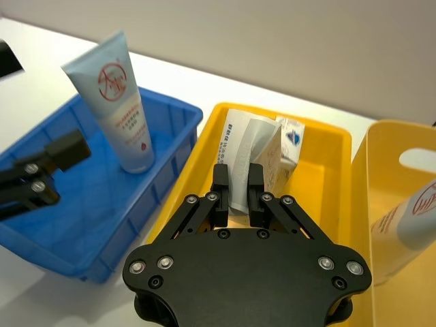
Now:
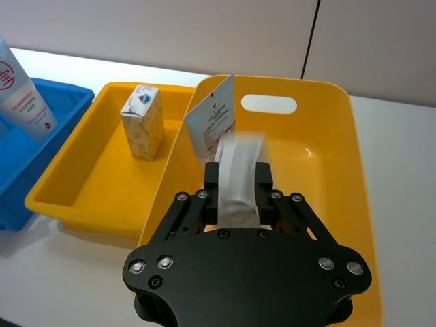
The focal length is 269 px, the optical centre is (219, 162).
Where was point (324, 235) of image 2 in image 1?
on the gripper
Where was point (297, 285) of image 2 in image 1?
on the gripper
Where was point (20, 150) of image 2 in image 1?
[99, 170]
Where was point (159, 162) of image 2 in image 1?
hidden
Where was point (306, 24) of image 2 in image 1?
out of view
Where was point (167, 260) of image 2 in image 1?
on the gripper
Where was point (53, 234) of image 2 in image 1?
hidden
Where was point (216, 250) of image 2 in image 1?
on the gripper
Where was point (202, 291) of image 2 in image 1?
on the gripper
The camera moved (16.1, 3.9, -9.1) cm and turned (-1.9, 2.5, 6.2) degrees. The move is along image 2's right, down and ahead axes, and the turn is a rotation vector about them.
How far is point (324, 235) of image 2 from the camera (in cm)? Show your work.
Same point in image 1: it moves with the camera, so can't triangulate
Depth ≈ 13.9 cm
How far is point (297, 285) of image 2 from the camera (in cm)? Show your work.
Same point in image 1: it moves with the camera, so can't triangulate
Depth ≈ 10.0 cm
